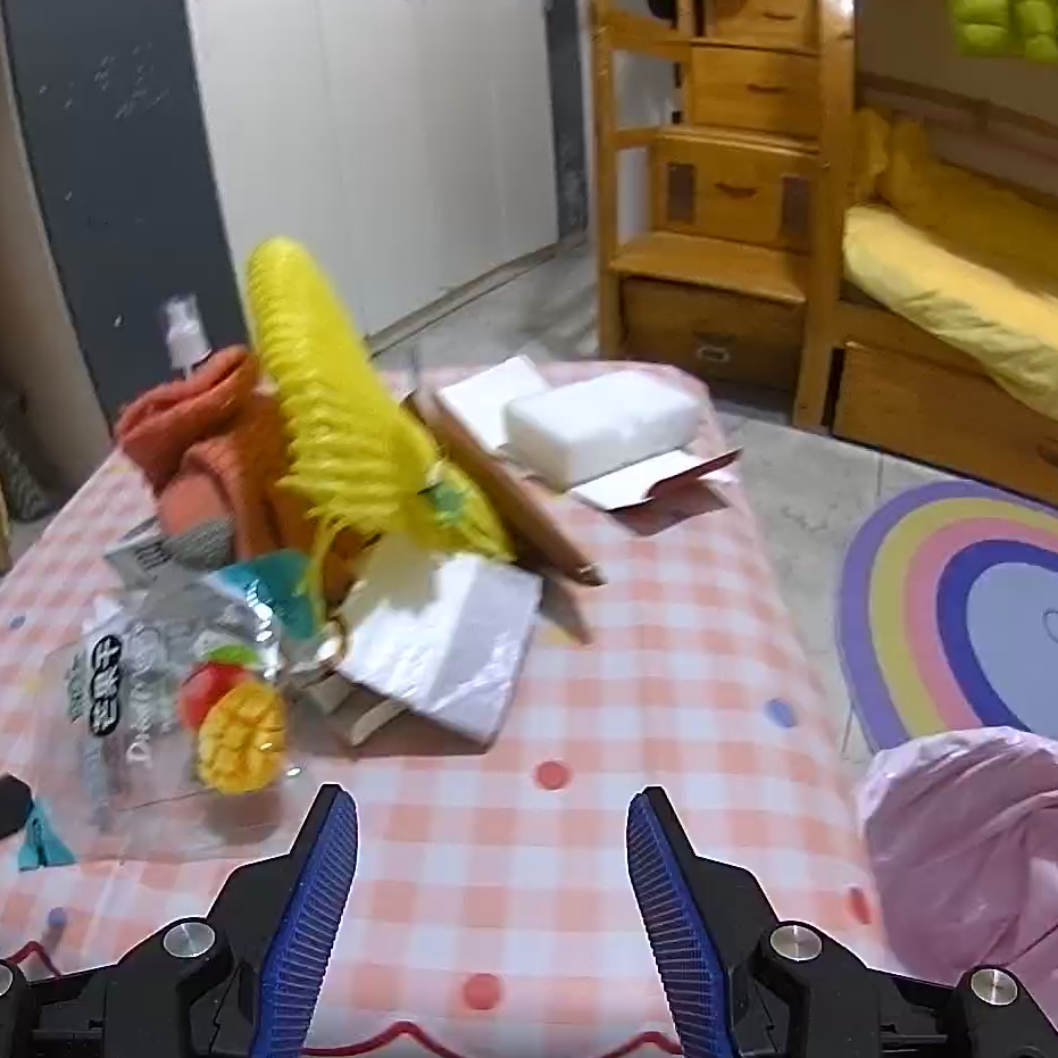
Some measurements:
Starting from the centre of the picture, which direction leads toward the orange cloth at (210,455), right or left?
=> left
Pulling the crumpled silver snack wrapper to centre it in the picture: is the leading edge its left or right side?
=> right
